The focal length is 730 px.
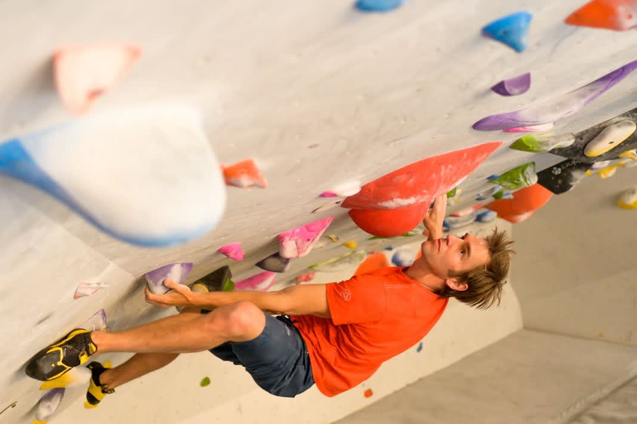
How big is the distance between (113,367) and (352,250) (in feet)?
3.57

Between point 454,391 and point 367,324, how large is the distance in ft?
6.00

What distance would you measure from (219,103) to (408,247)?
8.83 ft

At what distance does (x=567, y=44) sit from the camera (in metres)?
0.91

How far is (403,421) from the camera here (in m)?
3.13

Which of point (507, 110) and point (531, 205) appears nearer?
point (507, 110)

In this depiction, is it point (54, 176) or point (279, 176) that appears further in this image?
point (279, 176)

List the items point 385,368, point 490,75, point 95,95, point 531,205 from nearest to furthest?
point 95,95, point 490,75, point 531,205, point 385,368

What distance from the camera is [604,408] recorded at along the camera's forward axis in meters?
3.02

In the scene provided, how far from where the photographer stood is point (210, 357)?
102 inches

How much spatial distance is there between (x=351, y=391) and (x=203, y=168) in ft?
8.83

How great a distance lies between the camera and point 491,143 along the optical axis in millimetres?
1422

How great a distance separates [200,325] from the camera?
4.87ft

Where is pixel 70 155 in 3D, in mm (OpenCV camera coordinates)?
(-197, -45, 581)

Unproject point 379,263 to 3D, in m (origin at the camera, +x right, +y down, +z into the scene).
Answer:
(0.18, 0.16, 2.19)

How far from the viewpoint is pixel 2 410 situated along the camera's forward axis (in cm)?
142

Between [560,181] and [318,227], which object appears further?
[560,181]

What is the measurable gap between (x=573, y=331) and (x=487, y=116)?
321 cm

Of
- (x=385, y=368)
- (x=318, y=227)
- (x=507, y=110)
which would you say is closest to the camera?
(x=507, y=110)

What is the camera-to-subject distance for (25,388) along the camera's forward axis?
4.58 feet

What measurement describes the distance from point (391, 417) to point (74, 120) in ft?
9.25

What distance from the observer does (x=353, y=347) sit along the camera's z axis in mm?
1832

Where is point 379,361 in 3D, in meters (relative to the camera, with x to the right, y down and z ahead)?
(0.16, 0.39, 1.89)
